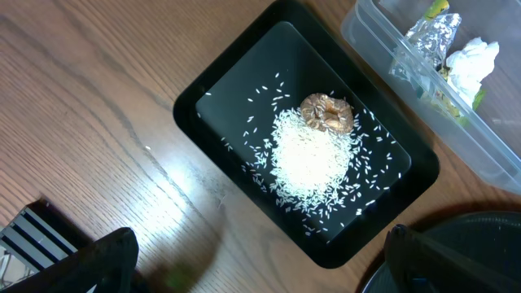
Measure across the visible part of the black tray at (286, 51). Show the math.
Actual size ≈ 19.7 cm
Edge pixels: (248, 196), (366, 79)
Size in the image = √((366 - 248)² + (196 - 79)²) = 166 px
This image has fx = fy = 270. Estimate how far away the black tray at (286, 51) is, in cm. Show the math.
Distance = focal length · actual size / size in the image = 270 · 19.7 / 166 = 32.0 cm
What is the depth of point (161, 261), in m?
0.348
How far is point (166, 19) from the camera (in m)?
0.313
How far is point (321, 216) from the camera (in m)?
0.343
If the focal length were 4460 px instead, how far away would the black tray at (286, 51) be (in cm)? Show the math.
Distance = focal length · actual size / size in the image = 4460 · 19.7 / 166 = 529.3 cm
